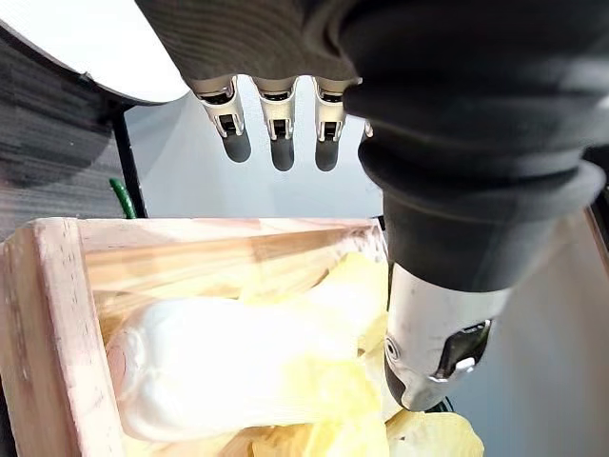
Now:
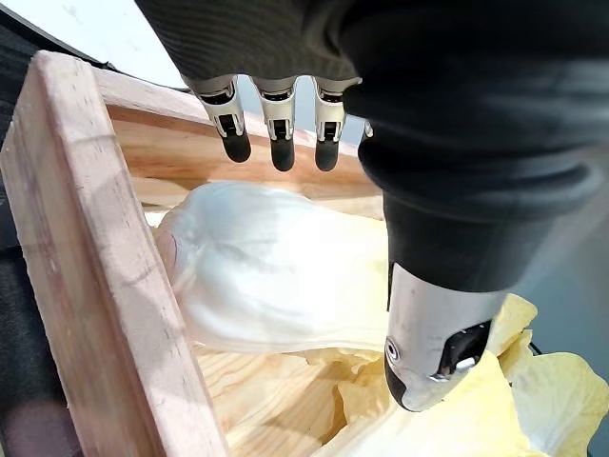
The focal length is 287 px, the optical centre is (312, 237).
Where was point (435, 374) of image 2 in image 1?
on the gripper
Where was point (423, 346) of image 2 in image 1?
on the gripper
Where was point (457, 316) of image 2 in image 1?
on the gripper
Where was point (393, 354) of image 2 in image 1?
on the gripper
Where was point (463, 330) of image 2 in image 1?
on the gripper
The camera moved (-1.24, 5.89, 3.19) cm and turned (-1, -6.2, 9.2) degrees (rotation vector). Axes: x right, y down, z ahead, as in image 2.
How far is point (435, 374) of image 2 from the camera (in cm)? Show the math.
Same point in image 1: it moves with the camera, so can't triangulate
Estimated depth ~ 8.8 cm
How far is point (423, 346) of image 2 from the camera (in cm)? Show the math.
Same point in image 1: it moves with the camera, so can't triangulate
Estimated depth ~ 8.4 cm
